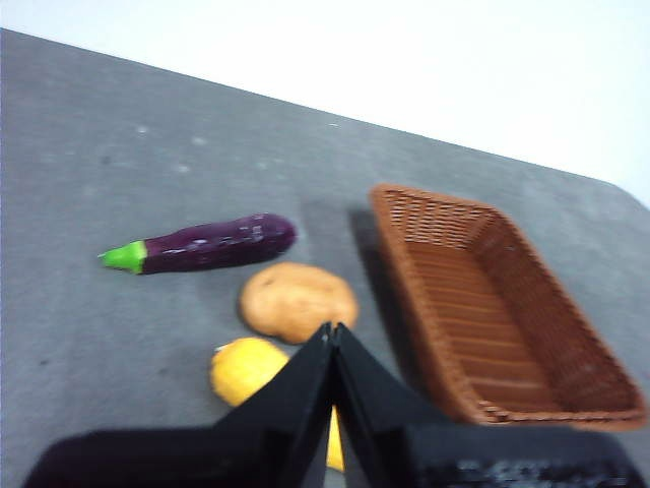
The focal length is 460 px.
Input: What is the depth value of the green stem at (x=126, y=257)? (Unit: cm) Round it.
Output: Roughly 36 centimeters from the viewpoint.
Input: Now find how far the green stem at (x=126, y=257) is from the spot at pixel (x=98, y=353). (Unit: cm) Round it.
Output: Estimated: 8 centimeters.
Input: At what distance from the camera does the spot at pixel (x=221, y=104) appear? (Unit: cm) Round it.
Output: The depth is 67 centimeters.
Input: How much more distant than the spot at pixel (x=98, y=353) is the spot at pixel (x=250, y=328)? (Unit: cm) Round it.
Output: The spot at pixel (x=250, y=328) is farther by 6 centimeters.
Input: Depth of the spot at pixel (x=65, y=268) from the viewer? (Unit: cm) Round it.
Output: 36 centimeters or so.
